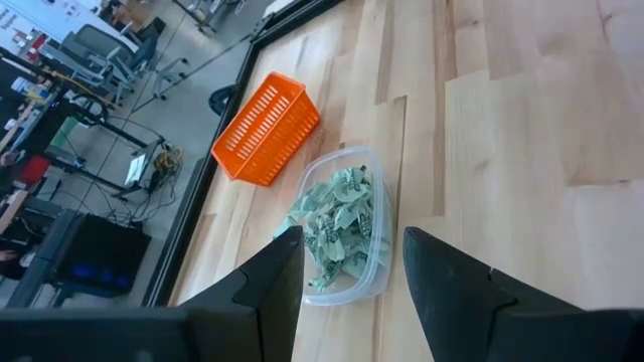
1. Which is further off, the point at [36, 209] or the point at [598, 36]?
the point at [36, 209]
2. Which is further off, the point at [350, 136] or the point at [426, 278]?
the point at [350, 136]
3. Which is further off, the point at [64, 225] or the point at [614, 153]?
the point at [64, 225]
4. Along the viewing direction, how far away is the point at [337, 164]? Roughly is fine.
39 cm
5. How far do you reckon the point at [64, 225] is from the point at [598, 36]? Roughly is fine.
314 cm
